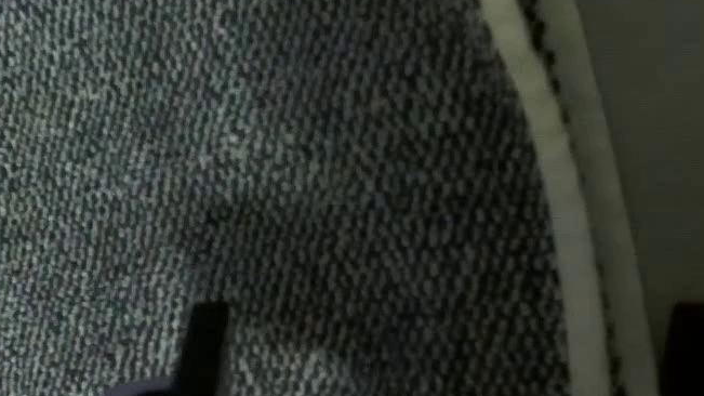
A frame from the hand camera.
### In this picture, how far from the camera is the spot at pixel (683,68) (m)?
0.162 metres

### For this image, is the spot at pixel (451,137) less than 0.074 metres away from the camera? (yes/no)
no

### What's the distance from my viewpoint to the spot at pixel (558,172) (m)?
0.159 metres

